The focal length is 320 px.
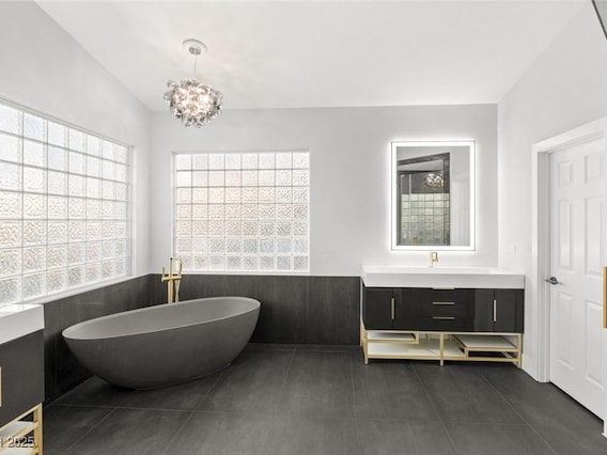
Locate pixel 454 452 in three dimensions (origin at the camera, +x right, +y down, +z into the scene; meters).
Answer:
(0.91, 1.36, 1.87)

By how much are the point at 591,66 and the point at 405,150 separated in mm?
1766

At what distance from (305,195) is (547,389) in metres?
2.95

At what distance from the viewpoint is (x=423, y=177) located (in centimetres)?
362

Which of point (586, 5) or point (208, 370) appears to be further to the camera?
point (208, 370)

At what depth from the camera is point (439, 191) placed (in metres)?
3.61

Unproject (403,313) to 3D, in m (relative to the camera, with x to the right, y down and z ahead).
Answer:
(0.99, 0.85, 3.10)

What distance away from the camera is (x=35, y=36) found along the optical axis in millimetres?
2415

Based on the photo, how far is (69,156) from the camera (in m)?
2.90

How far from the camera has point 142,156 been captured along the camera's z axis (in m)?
3.78

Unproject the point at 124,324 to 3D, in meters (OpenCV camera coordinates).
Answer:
(-1.68, 0.91, 3.06)

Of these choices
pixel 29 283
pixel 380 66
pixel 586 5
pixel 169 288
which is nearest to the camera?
pixel 586 5

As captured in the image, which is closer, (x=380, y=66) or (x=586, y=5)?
(x=586, y=5)

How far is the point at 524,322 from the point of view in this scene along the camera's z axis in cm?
296

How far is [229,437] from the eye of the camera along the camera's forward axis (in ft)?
6.78

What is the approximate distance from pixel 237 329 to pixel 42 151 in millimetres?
2167

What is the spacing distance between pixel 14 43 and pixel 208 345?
261 centimetres

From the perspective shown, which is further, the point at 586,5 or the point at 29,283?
the point at 29,283

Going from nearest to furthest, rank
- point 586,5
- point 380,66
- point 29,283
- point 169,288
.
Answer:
point 586,5 < point 29,283 < point 380,66 < point 169,288

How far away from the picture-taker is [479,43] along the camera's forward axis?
101 inches

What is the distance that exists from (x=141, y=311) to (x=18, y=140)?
1.75m

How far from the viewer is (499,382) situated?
272 cm

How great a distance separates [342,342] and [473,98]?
3.11m
